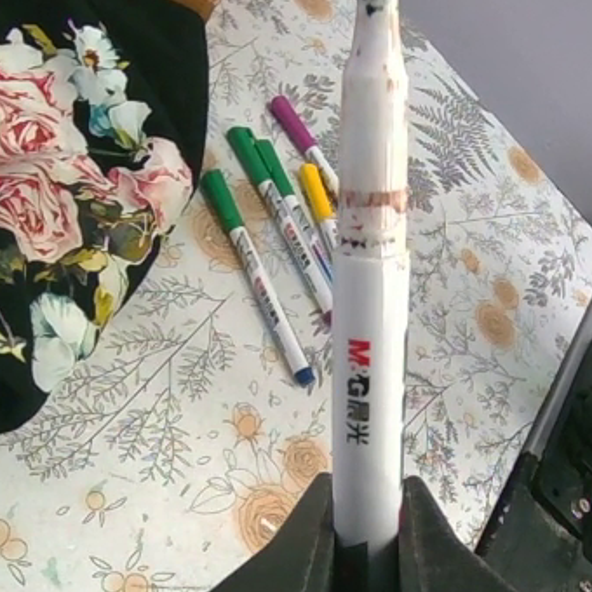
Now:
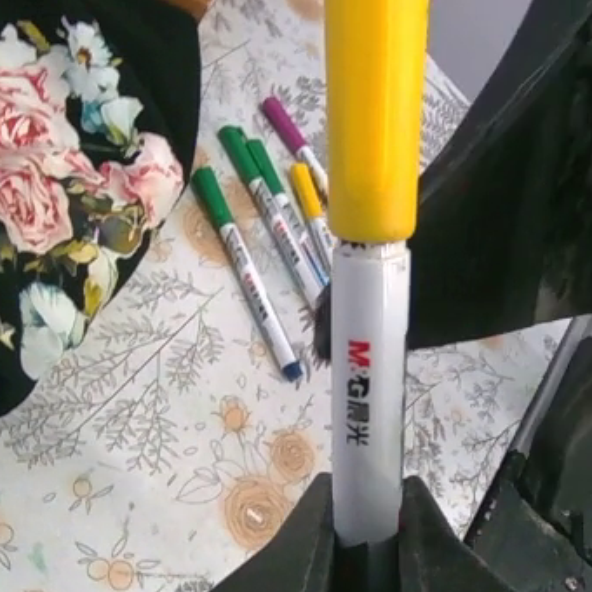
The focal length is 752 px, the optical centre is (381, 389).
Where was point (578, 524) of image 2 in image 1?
[590, 526]
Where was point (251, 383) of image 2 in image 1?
[263, 390]
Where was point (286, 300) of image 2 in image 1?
[297, 304]
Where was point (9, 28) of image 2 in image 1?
[15, 32]
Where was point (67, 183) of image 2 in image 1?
[75, 190]
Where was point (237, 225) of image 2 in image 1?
[247, 228]
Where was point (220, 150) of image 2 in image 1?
[228, 151]
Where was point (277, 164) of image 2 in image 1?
[287, 165]
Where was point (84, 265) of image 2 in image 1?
[94, 274]
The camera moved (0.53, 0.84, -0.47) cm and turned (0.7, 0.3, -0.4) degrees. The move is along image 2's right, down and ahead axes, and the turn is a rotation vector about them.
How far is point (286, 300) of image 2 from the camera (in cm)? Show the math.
In image 1: (297, 304)
Lens distortion: small
Corrected for the turn = (297, 304) rotated by (-0.7, -0.3, 0.4) degrees = (294, 313)
Shift in y = 313 − 300 = 13 px
Pixels from centre = 313 − 389 = -76 px
Depth = (focal length × move down − pixels from centre × move ahead) / shift = (752 × 0.84 − (-76) × (-0.47)) / 13 = (631.68 − 35.72) / 13 = 595.96 / 13 = 45.8 cm
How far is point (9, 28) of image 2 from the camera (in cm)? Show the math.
In image 1: (15, 32)
Lens distortion: small
Corrected for the turn = (15, 32) rotated by (-0.7, -0.3, 0.4) degrees = (15, 40)
Shift in y = 40 − 28 = 12 px
Pixels from centre = 40 − 389 = -349 px
Depth = (focal length × move down − pixels from centre × move ahead) / shift = (752 × 0.84 − (-349) × (-0.47)) / 12 = (631.68 − 164.03) / 12 = 467.65 / 12 = 39.0 cm
